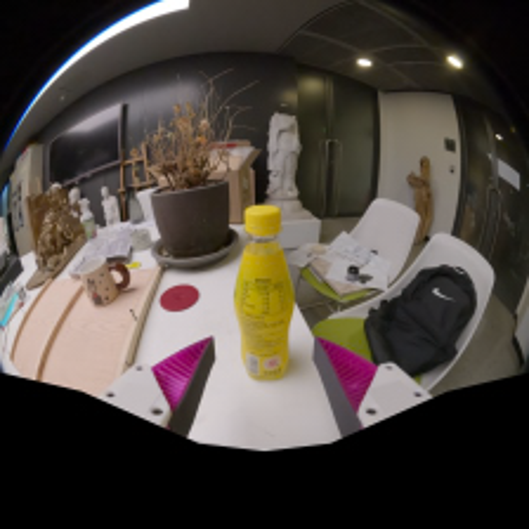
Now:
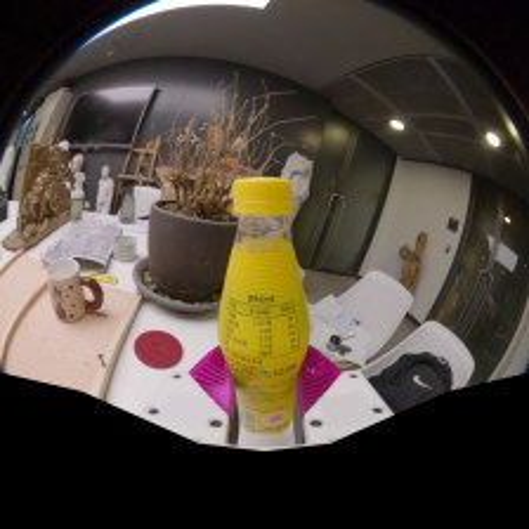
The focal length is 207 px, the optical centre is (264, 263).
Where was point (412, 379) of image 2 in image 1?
[431, 291]
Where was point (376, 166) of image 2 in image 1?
[360, 105]
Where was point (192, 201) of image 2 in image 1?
[180, 180]
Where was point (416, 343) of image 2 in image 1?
[431, 257]
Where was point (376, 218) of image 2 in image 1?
[377, 153]
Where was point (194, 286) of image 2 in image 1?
[201, 244]
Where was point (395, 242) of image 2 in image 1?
[401, 171]
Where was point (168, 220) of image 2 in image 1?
[165, 199]
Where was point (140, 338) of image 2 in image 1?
[164, 295]
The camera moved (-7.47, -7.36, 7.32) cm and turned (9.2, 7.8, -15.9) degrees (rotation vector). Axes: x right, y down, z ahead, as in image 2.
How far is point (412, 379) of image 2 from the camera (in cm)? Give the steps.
Same point in image 1: (431, 291)
Lens distortion: too large to triangulate
Depth ≈ 48.5 cm
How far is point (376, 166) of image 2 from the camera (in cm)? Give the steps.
Same point in image 1: (360, 105)
Lens distortion: too large to triangulate
Depth ≈ 303.6 cm
